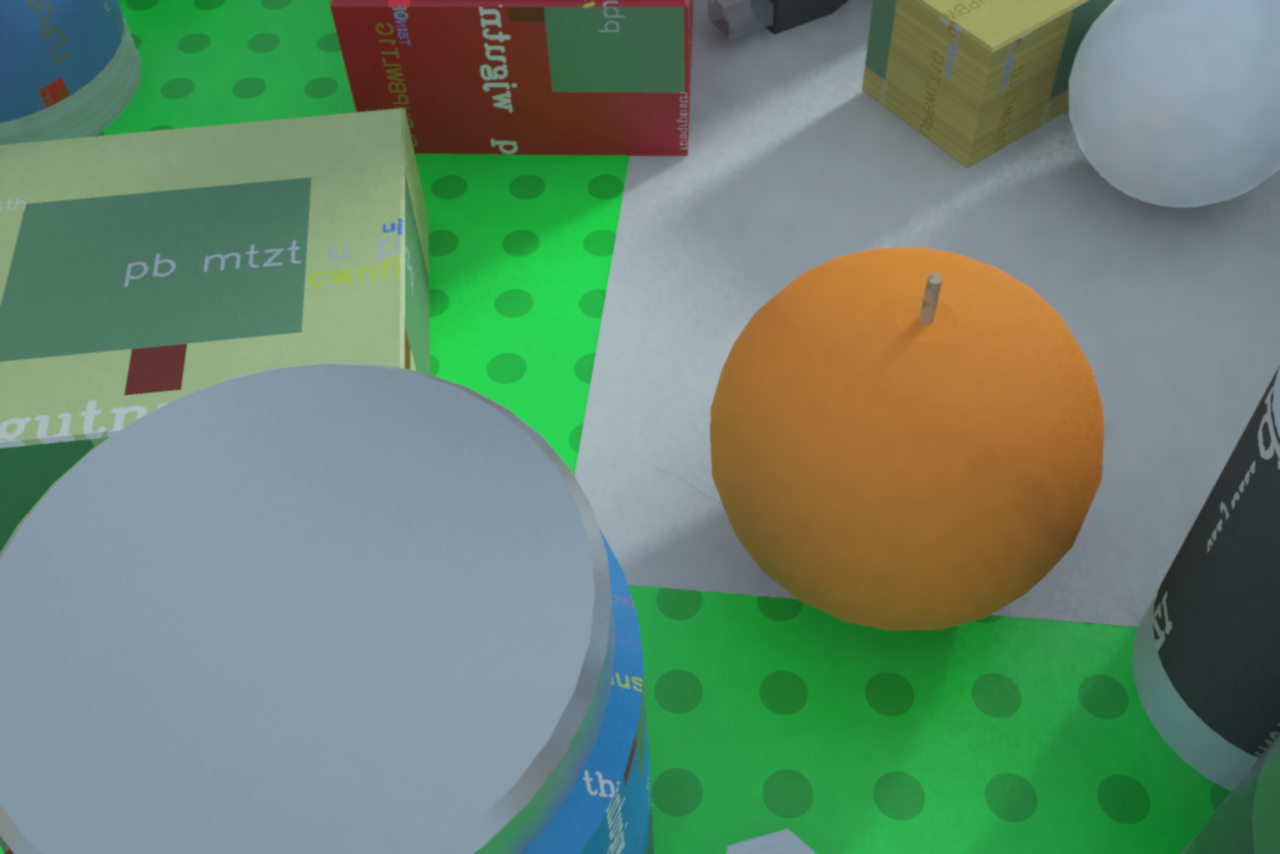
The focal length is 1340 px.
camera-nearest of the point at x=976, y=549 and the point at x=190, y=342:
The point at x=976, y=549.
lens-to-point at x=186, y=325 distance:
27.8 centimetres.
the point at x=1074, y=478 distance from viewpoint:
23.2 centimetres.
